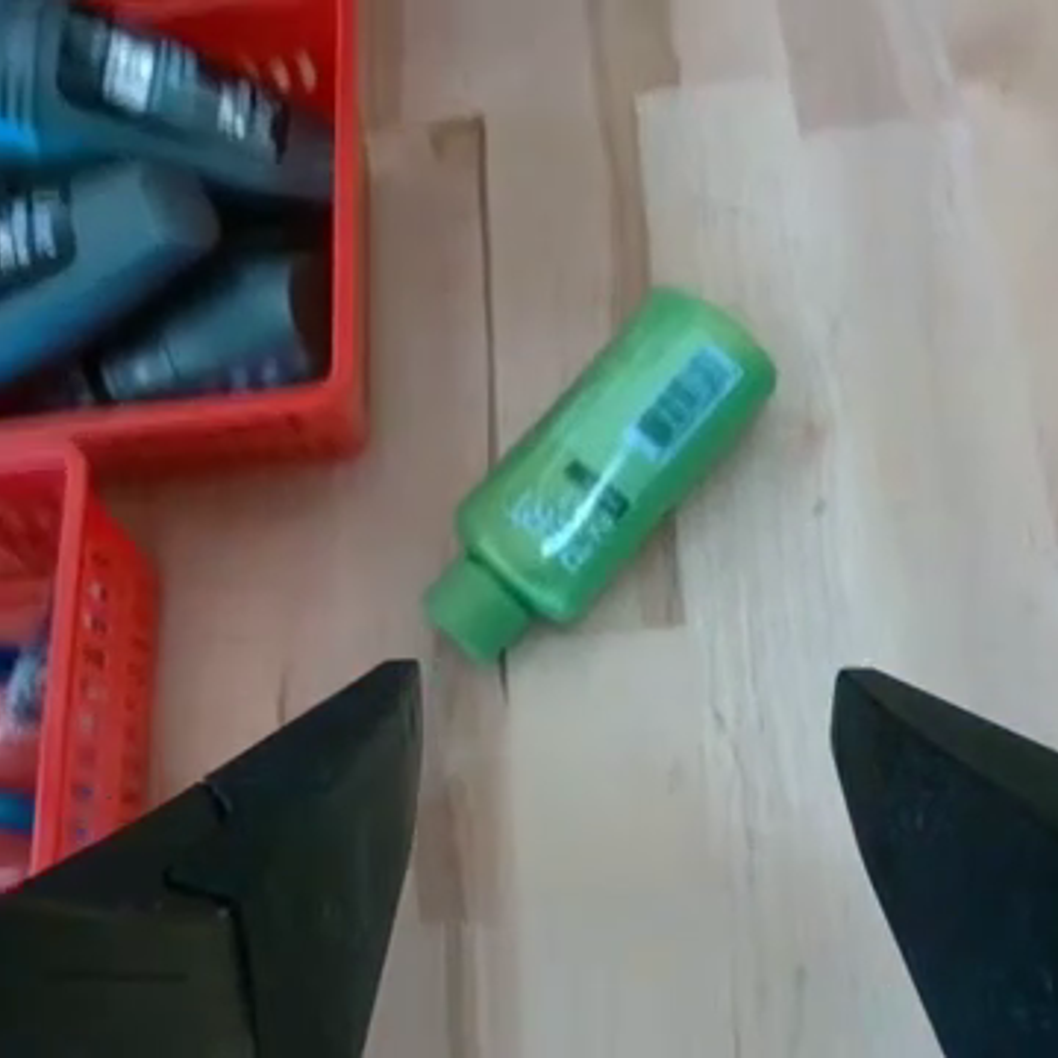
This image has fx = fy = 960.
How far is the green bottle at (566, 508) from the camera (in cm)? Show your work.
Actual size ~ 9.7 cm
Edge pixels: (450, 638), (736, 321)
Size in pixels = sqrt((736 - 450)**2 + (638 - 321)**2) = 427 px
Depth = focal length * actual size / size in pixels = 960 * 9.7 / 427 = 21.8 cm
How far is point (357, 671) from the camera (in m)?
0.23
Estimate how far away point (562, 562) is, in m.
0.21
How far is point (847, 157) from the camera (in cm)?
25.7
